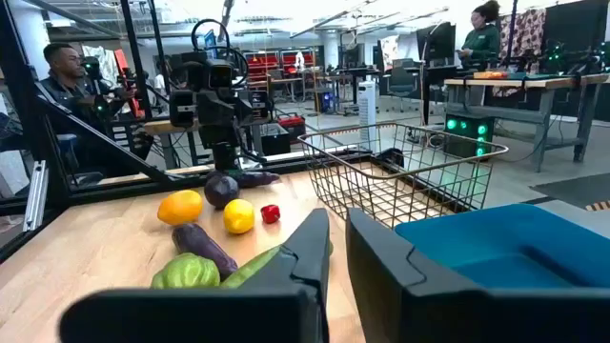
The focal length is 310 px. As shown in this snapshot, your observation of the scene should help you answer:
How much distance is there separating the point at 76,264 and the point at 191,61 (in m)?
0.38

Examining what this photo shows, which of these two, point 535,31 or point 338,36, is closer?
point 535,31

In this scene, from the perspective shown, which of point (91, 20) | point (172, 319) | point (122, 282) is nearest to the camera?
point (172, 319)

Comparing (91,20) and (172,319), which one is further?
(91,20)

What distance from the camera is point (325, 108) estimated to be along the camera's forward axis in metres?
5.06

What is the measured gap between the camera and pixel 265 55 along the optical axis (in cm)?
474.0

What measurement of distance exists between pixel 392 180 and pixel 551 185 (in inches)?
119.41

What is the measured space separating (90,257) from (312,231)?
0.48 metres

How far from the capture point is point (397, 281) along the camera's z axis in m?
0.06

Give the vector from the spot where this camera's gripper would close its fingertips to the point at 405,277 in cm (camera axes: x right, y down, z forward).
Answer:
(0.9, 0.2, -4.8)

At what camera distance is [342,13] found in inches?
193.99

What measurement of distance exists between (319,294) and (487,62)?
14.120 feet

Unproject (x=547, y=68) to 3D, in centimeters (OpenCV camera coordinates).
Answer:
(268.3, -116.0, 339.9)

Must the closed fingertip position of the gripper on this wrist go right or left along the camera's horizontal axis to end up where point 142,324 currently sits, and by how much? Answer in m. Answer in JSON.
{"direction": "left", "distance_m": 0.030}

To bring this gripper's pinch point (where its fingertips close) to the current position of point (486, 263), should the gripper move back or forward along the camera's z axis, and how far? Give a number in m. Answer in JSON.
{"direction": "forward", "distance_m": 0.259}

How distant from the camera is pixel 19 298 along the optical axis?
1.181 ft

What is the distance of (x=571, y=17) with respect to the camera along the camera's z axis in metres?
3.27

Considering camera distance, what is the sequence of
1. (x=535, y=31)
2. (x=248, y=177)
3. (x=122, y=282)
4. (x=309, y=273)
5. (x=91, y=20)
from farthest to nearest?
(x=91, y=20) > (x=535, y=31) > (x=248, y=177) > (x=122, y=282) > (x=309, y=273)

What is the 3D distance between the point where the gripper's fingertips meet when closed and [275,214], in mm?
406

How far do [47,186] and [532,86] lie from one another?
12.597ft

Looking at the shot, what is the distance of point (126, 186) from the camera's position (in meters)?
0.70

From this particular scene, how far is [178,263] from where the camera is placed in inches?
12.46

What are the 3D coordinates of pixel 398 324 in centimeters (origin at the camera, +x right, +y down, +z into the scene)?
(1.9, 3.1, 6.2)

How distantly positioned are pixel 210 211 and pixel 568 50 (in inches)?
170.66

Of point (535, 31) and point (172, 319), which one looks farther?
point (535, 31)

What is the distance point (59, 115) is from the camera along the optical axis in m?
0.60

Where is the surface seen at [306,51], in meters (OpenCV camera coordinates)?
(0.015, -1.948, 4.990)
